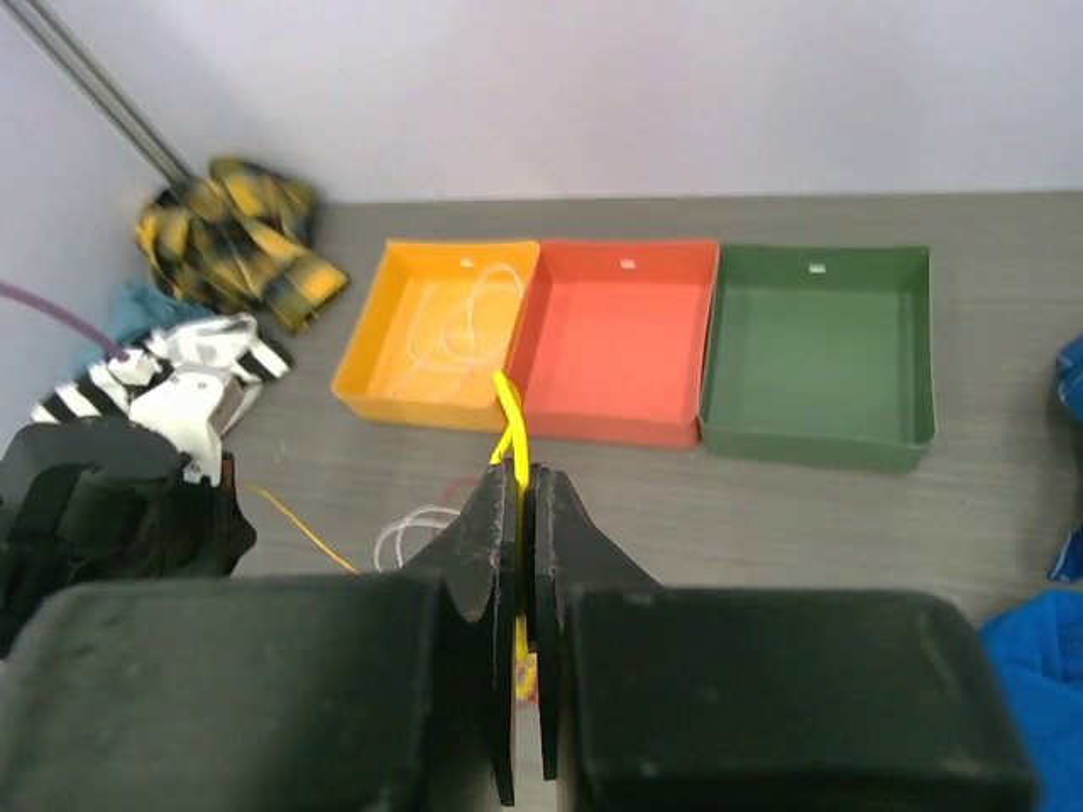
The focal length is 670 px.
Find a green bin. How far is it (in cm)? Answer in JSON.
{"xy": [821, 347], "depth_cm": 62.9}
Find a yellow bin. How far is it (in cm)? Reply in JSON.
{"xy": [376, 378], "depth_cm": 73.3}
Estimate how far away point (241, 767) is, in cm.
2.9
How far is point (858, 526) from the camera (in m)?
0.54
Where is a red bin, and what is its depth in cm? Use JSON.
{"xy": [618, 339], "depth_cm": 68.9}
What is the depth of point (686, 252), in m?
0.66
